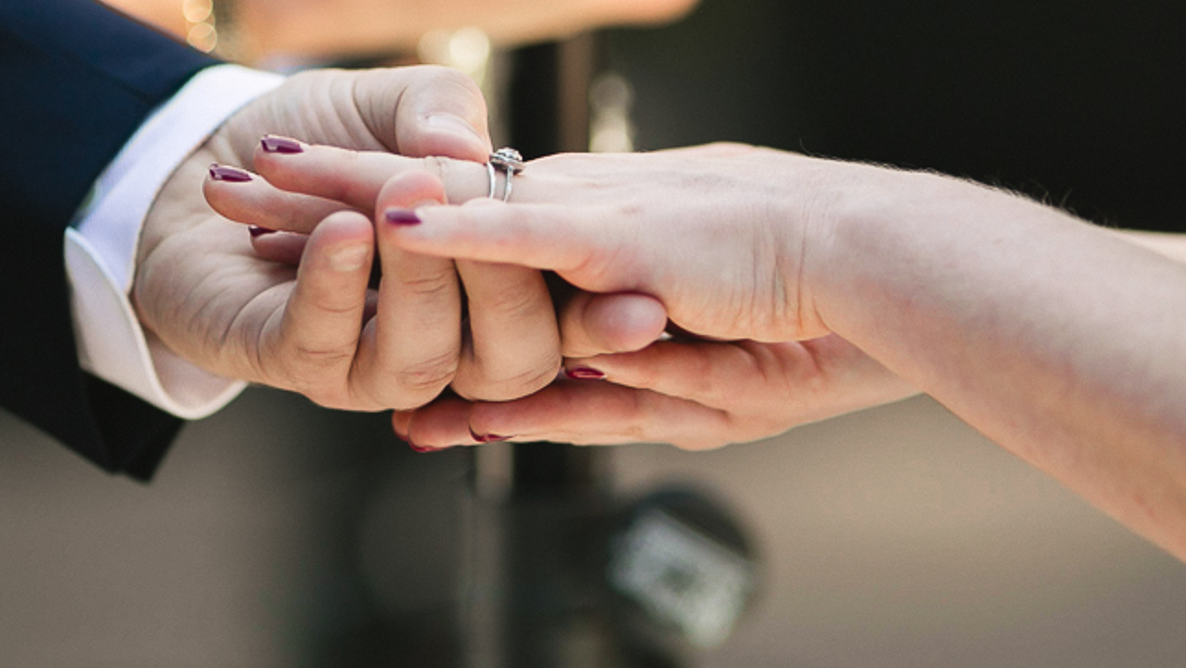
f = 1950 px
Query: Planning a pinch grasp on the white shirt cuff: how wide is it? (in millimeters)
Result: 64 mm
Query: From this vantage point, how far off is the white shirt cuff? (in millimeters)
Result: 534 mm
